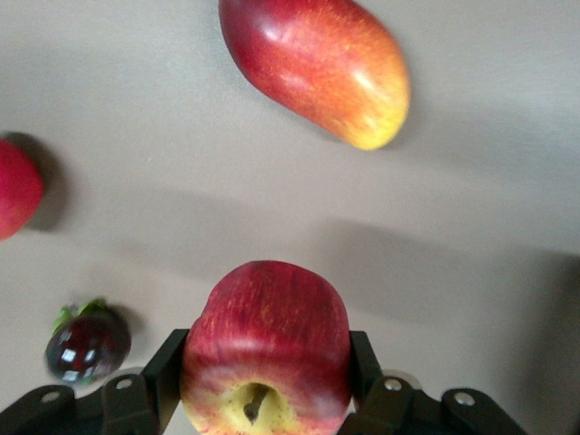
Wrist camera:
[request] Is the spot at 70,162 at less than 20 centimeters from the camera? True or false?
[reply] false
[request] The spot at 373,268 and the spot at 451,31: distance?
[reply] 15.9 centimeters
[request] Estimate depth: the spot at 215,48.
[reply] 23.4 centimeters
